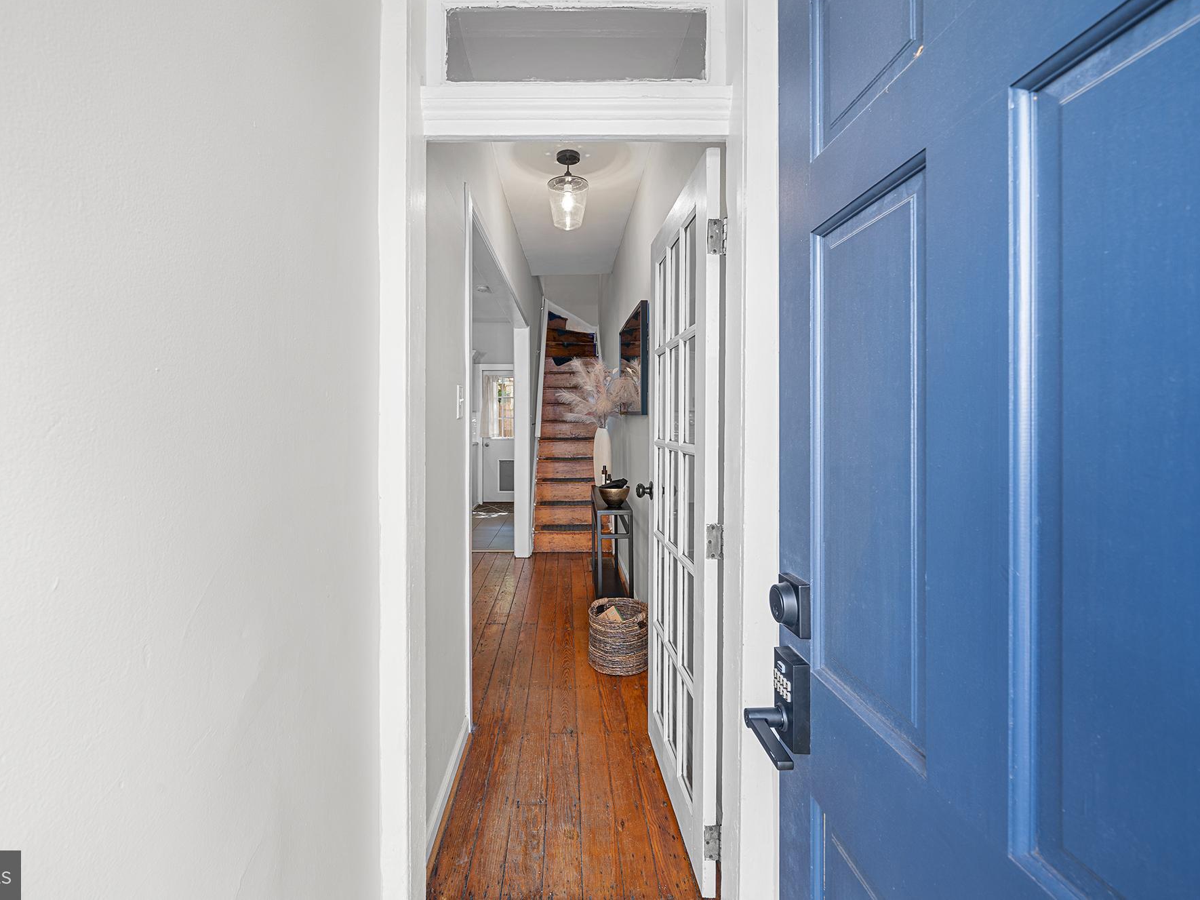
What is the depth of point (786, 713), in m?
0.595
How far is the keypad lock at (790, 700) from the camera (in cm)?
62.9
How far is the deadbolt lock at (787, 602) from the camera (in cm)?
67.1
